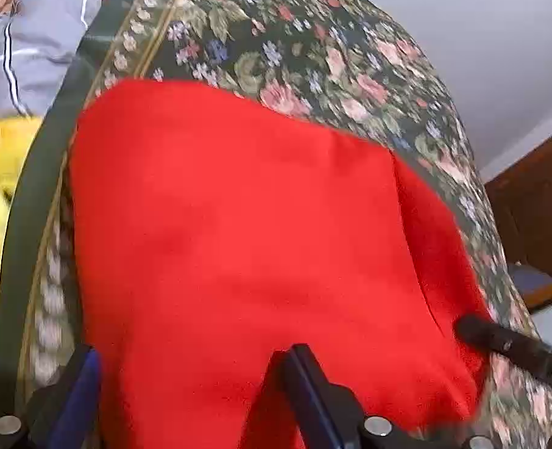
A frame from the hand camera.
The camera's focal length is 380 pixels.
Question: Need the closer of the spot at x=389, y=165 and the spot at x=193, y=288 to the camera.
Answer: The spot at x=193, y=288

Question: Need the closer of the spot at x=60, y=112 and the spot at x=11, y=267 to the camera.
Answer: The spot at x=11, y=267

Question: Need the closer of the spot at x=314, y=407 and the spot at x=70, y=253 to the camera.
Answer: The spot at x=314, y=407

Question: Looking at this photo, what's the depth of the spot at x=196, y=221 in millimeters? Roughly is fine.
Answer: 140 mm

Question: Please give distance of the spot at x=314, y=407 from the spot at x=11, y=267. (Unit: millimeters) Roughly is fine.
Answer: 134 mm

